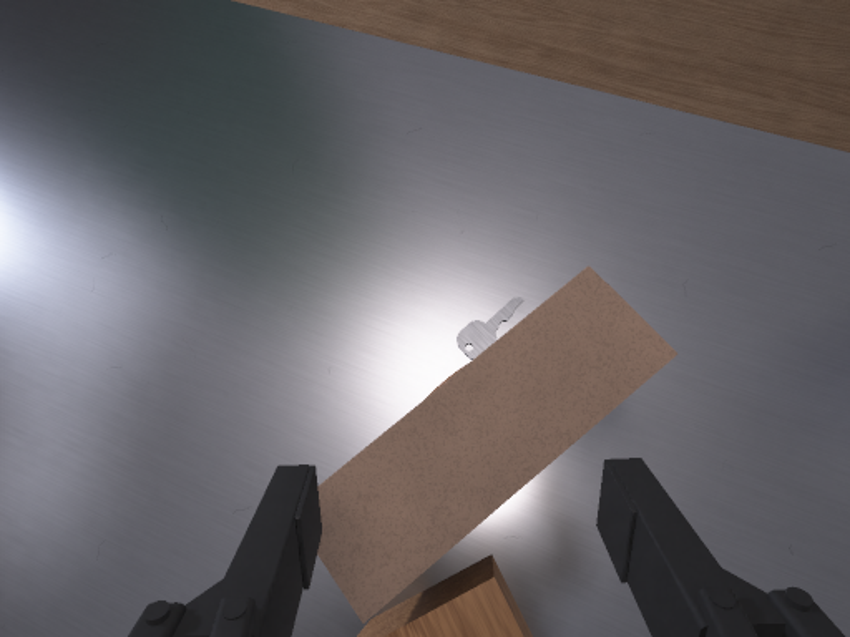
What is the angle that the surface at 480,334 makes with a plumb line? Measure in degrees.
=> 90°
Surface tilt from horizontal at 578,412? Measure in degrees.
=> 0°
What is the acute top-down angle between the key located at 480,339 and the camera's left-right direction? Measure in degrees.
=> 42°
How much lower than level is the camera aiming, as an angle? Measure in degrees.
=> 72°
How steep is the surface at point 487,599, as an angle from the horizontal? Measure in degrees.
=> 0°
